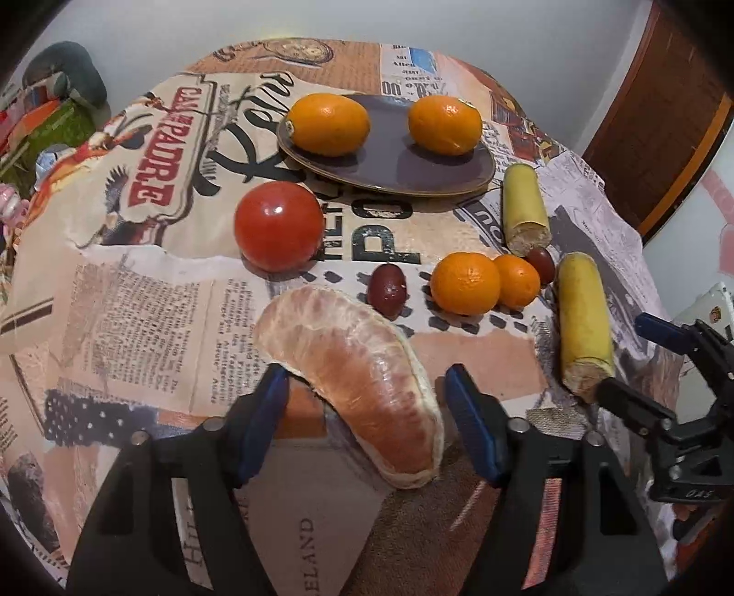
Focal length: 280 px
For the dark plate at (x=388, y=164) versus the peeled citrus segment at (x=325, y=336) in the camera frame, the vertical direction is up.
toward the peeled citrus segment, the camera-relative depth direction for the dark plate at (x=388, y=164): closer
